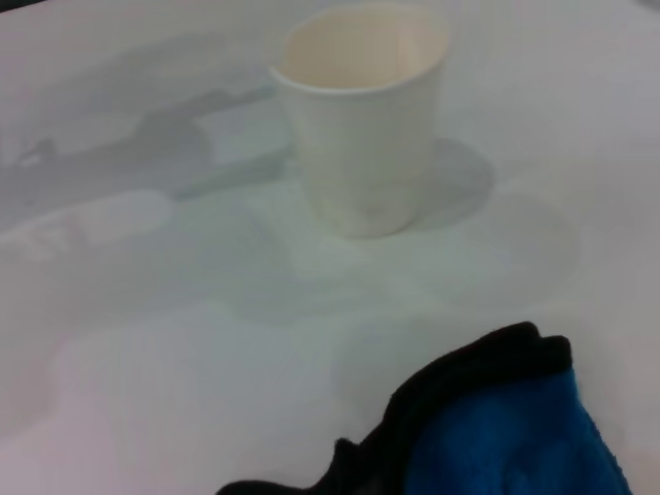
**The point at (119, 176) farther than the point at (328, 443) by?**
Around 11 cm.

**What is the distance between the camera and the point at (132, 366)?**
Around 23 cm.

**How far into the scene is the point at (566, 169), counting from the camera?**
Around 28 cm.

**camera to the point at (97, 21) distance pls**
Around 43 cm.

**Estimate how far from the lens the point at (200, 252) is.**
Around 26 cm.

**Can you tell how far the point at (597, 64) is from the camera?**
Around 33 cm.

